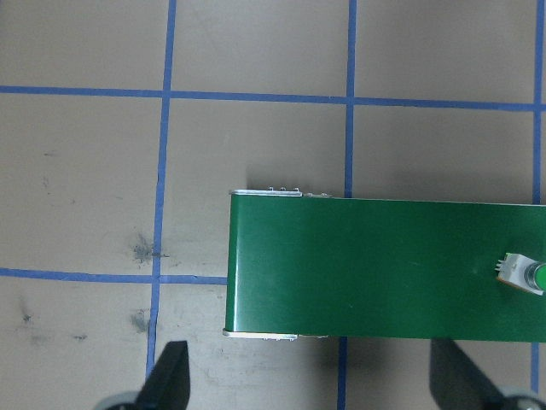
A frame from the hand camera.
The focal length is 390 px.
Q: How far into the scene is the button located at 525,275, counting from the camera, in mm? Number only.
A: 398
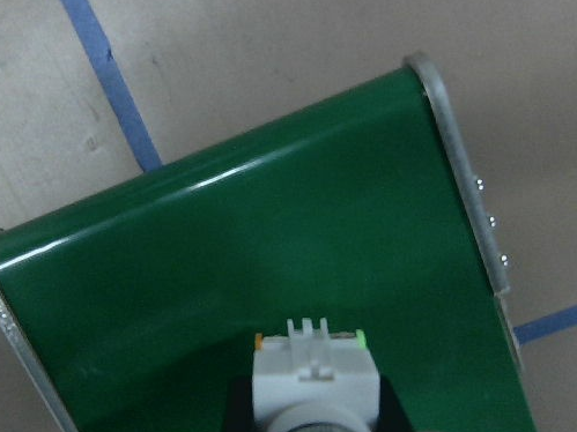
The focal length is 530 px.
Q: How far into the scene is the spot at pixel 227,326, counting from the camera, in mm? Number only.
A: 179
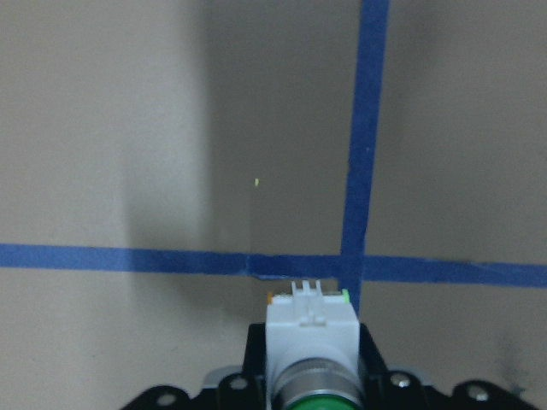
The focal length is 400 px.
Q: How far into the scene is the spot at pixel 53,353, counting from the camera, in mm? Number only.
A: 167
